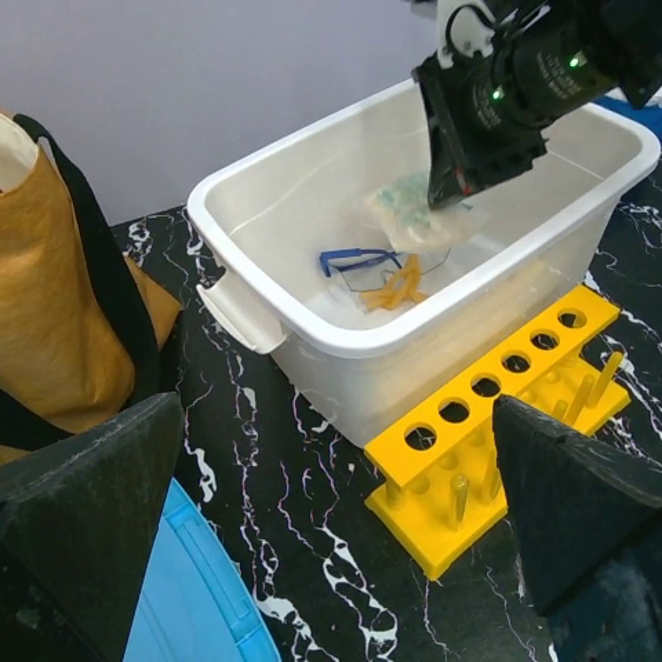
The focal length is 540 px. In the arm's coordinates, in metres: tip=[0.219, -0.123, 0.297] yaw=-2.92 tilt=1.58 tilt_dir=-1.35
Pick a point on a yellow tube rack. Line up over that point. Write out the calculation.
Yellow tube rack: at (439, 502)
Where the gripper would land: (378, 638)
Gap right in the picture ~ 0.050 m
Gap up in the picture ~ 0.089 m
Picture right, in the arm's axes = (cos(yaw), sin(yaw)) = (cos(-2.92), sin(-2.92)) = (-0.976, -0.220)
Picture up, in the arm's axes = (-sin(yaw), cos(yaw)) = (0.220, -0.976)
Move = gap right * picture right + gap up * picture up = 0.050 * (-0.976, -0.220) + 0.089 * (0.220, -0.976) = (-0.029, -0.098) m
Goal = tip + move = (0.219, -0.123) + (-0.029, -0.098) = (0.190, -0.221) m
Distance to move = sqrt((-0.029)**2 + (-0.098)**2) = 0.102 m
Already lined up (within 0.02 m)? 0.102 >= 0.02, so no
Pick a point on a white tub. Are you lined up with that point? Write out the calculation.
White tub: at (282, 206)
Where the gripper would land: (378, 638)
Gap right in the picture ~ -0.070 m
Gap up in the picture ~ 0.319 m
Picture right, in the arm's axes = (cos(yaw), sin(yaw)) = (cos(-2.92), sin(-2.92)) = (-0.976, -0.220)
Picture up, in the arm's axes = (-sin(yaw), cos(yaw)) = (0.220, -0.976)
Move = gap right * picture right + gap up * picture up = -0.070 * (-0.976, -0.220) + 0.319 * (0.220, -0.976) = (0.139, -0.296) m
Goal = tip + move = (0.219, -0.123) + (0.139, -0.296) = (0.358, -0.419) m
Distance to move = sqrt(0.139**2 + (-0.296)**2) = 0.327 m
Lined up (within 0.02 m)? 0.327 >= 0.02, so no
